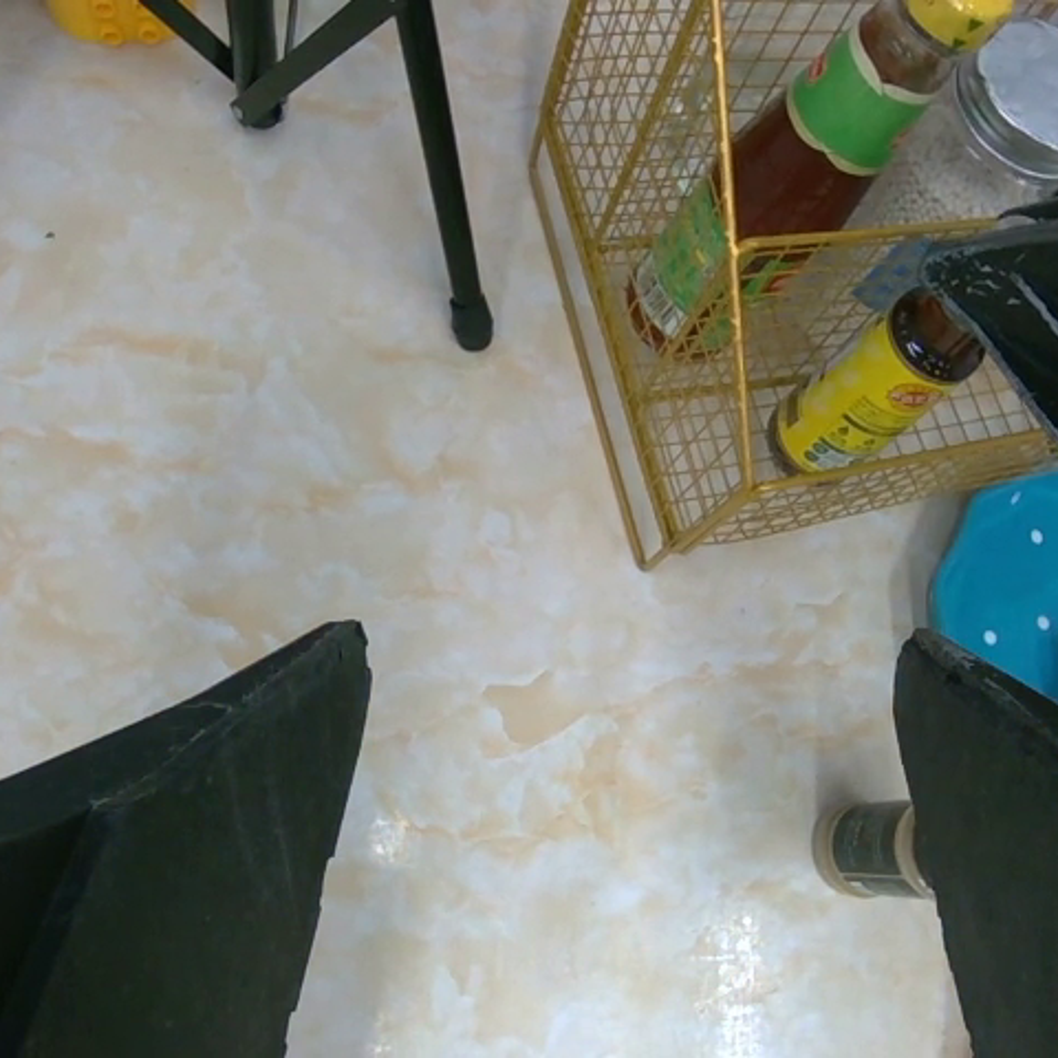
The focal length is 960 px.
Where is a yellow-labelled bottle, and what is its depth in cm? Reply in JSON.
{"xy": [856, 406], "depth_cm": 36.7}
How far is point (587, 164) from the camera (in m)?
0.482
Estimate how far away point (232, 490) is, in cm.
39.0
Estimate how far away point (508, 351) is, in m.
0.443
